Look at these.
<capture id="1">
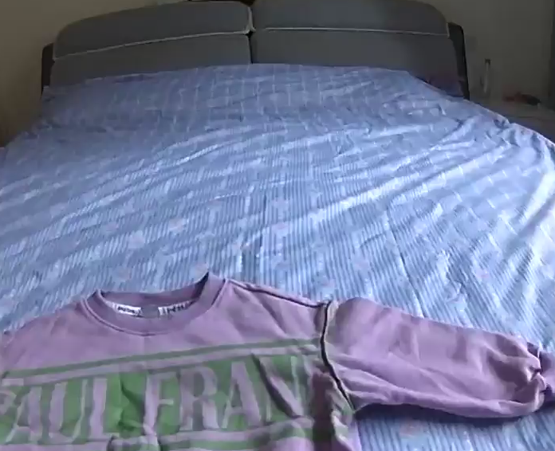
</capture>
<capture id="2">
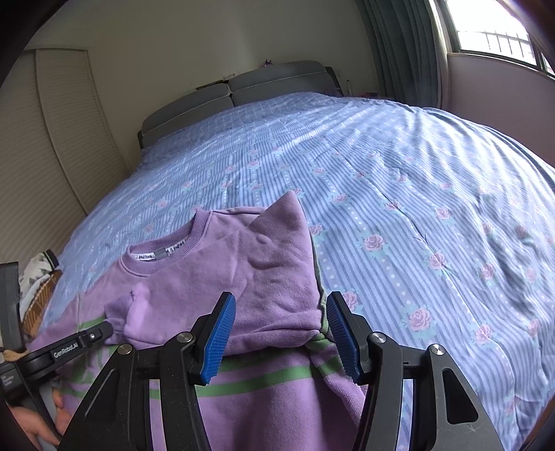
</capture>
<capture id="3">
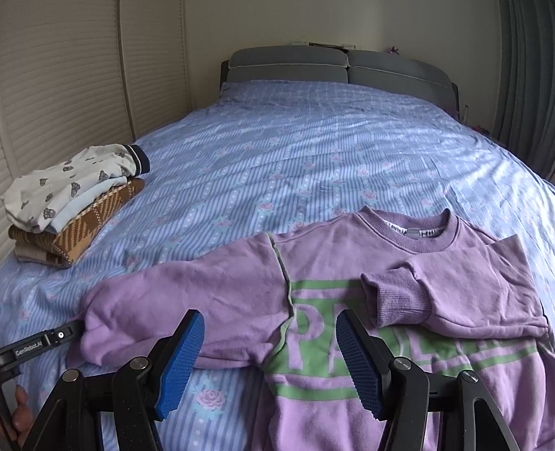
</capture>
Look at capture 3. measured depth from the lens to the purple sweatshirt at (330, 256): 27.1 cm
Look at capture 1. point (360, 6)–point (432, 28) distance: 34.0 cm
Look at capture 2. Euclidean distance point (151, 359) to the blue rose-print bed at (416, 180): 33.5 cm
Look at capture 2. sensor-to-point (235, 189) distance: 33.4 cm
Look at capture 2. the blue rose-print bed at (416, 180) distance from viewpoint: 25.2 cm
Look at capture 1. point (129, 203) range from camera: 81.7 cm
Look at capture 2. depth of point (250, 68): 155.5 cm
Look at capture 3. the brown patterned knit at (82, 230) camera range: 29.9 cm
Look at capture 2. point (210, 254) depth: 23.3 cm
